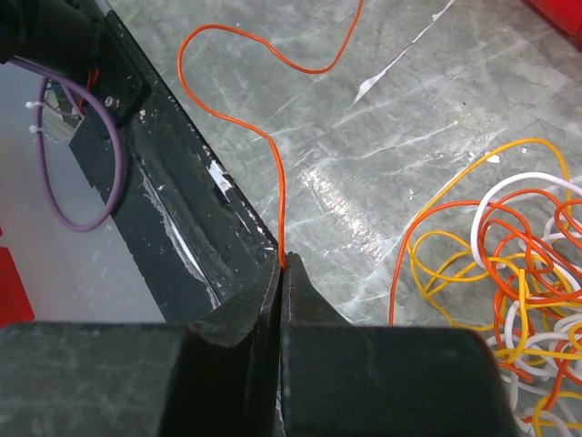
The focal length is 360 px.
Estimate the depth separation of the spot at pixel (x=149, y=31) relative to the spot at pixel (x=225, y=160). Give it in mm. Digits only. 53
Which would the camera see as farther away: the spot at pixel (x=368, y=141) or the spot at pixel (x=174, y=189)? spot at pixel (x=174, y=189)
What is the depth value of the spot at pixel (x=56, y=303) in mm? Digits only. 362
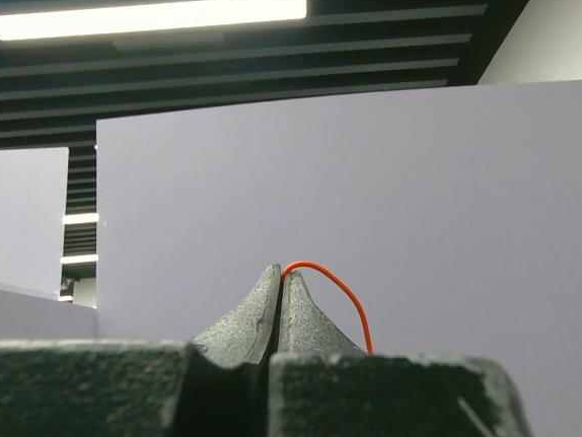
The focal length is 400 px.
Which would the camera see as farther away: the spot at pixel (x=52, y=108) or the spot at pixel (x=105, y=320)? spot at pixel (x=52, y=108)
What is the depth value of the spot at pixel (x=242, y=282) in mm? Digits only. 595
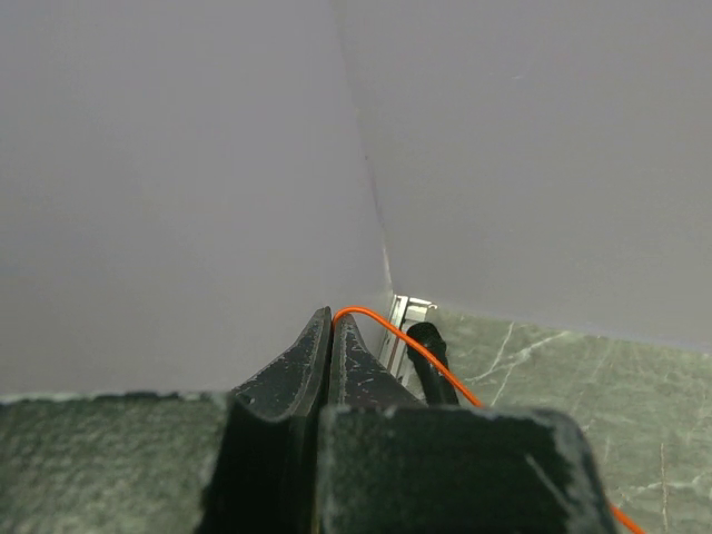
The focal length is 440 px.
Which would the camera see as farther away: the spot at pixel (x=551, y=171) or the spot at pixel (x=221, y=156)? spot at pixel (x=551, y=171)
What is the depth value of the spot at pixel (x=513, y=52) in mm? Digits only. 320
